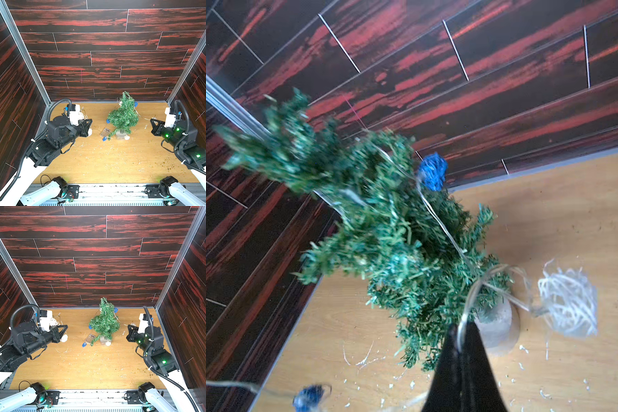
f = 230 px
Find the distance between the blue ball at (432, 171) and the camera. Give it in inches. Reply in plain English.

I'd say 8.0 inches.

Q: distance between the blue ball at (432, 171) and the spot at pixel (291, 363)? Give it in inches. Reply in plain English.

Around 27.8 inches, point to point.

Distance of the spot at pixel (380, 380) from the lens? Give it in inches. Reply in plain English.

About 19.3 inches from the camera.

Could you tell me how far apart the spot at pixel (380, 380) and the spot at pixel (522, 164) really are? Give it in inches. Reply in plain English.

Around 22.9 inches, point to point.

From the camera, how far is the spot at pixel (522, 164)? Give it in inches. Reply in plain English.

Somewhere near 23.5 inches.

What's the camera-distance offset of the spot at pixel (274, 361) beyond the spot at pixel (548, 94)? Give it in inches. Reply in plain English.

My estimate is 12.6 inches.

